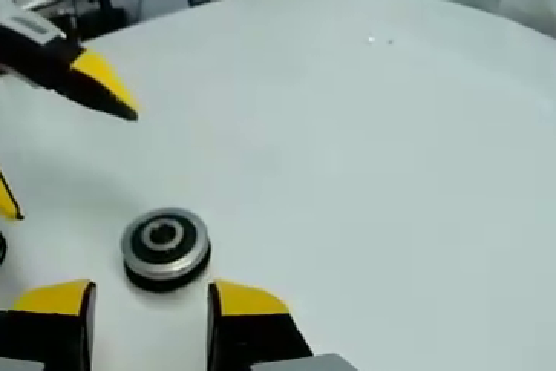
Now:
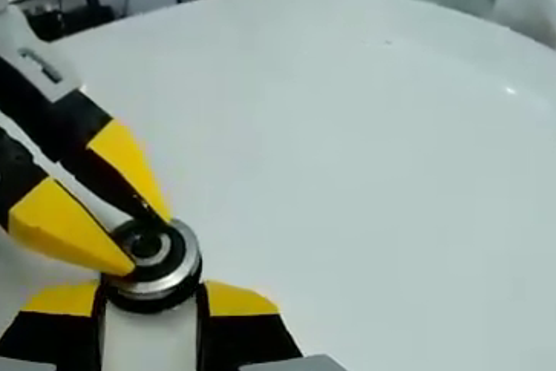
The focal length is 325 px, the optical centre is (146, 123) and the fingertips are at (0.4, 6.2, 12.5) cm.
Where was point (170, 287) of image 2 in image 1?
[183, 268]
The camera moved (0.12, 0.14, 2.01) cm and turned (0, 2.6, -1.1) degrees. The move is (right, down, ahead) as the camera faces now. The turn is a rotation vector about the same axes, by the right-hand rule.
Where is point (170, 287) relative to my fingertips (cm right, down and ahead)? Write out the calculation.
Same point in image 1: (183, 268)
Lens distortion: too large to triangulate
Depth by eye ~ 10.9 cm
Right of the camera ~ 0.9 cm
Down from the camera ~ 6.1 cm
Offset = (right, down, depth) - fingertips = (0.9, 6.1, 10.9) - (0.4, 6.2, 12.5) = (0.5, -0.1, -1.6) cm
Would the fingertips close on that exact spot? yes
